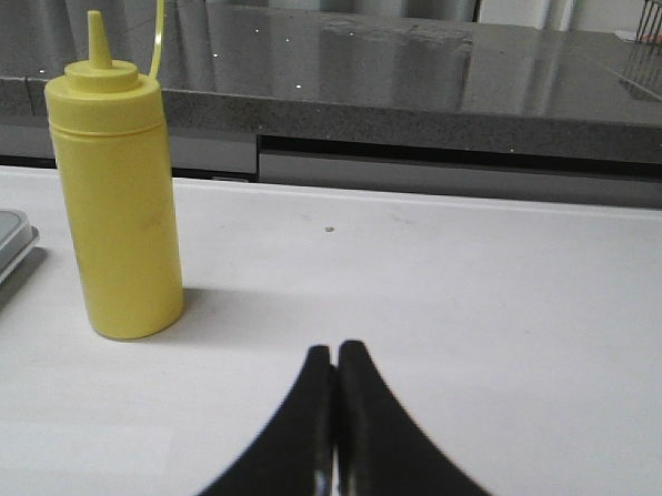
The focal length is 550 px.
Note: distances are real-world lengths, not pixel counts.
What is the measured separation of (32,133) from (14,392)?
34.8cm

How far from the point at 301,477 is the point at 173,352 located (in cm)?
30.7

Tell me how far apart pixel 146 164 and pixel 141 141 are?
1.4 centimetres

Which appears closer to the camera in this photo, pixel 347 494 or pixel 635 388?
pixel 347 494

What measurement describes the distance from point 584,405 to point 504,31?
2.703ft

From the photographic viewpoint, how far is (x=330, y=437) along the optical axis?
0.266 ft

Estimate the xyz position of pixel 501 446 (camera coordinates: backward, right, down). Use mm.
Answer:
(-308, 95, 111)

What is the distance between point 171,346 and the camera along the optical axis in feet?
1.182

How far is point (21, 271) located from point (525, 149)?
0.465 m

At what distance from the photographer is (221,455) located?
0.961 ft

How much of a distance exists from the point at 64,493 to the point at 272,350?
0.140 meters

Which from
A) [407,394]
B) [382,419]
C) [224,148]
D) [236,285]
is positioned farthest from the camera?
[224,148]

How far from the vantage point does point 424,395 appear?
0.339 m

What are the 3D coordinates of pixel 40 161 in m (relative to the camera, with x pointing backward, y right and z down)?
(-0.590, -0.310, -0.093)

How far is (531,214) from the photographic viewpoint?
0.559 meters

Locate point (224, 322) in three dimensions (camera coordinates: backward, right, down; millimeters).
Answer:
(-385, -74, 52)

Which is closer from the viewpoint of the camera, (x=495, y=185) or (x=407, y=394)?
(x=407, y=394)

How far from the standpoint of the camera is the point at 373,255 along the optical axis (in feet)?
1.561

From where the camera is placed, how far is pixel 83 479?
0.276 metres

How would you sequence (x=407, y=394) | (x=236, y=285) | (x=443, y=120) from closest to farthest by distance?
1. (x=407, y=394)
2. (x=236, y=285)
3. (x=443, y=120)

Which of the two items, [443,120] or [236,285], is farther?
[443,120]

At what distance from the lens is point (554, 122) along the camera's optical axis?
0.534 m

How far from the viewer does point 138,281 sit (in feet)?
1.113
